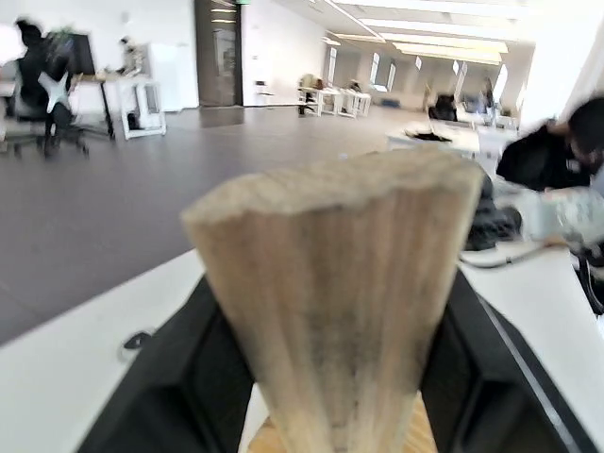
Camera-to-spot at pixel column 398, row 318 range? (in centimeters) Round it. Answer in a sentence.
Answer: The camera is 6 centimetres from the spot at pixel column 398, row 318.
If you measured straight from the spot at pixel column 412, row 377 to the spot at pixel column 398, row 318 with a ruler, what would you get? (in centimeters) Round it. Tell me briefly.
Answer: Around 2 centimetres.
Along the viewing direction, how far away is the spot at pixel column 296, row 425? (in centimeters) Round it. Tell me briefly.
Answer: Somewhere near 8 centimetres.
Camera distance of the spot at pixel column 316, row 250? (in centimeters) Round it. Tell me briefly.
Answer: About 6 centimetres from the camera.
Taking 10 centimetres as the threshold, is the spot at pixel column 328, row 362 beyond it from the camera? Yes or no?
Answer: no
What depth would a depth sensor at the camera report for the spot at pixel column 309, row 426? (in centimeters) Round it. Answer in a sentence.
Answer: It's roughly 8 centimetres from the lens.
